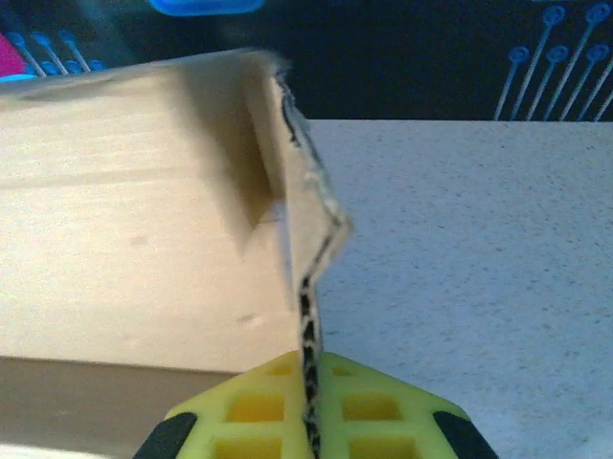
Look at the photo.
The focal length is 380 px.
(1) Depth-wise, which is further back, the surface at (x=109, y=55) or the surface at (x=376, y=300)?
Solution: The surface at (x=109, y=55)
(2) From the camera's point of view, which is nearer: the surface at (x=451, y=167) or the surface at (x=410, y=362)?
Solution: The surface at (x=410, y=362)
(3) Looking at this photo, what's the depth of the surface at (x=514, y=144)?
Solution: 0.435 meters
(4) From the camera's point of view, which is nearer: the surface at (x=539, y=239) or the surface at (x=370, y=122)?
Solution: The surface at (x=539, y=239)
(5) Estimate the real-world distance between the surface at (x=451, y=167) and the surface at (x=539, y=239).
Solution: 0.120 meters
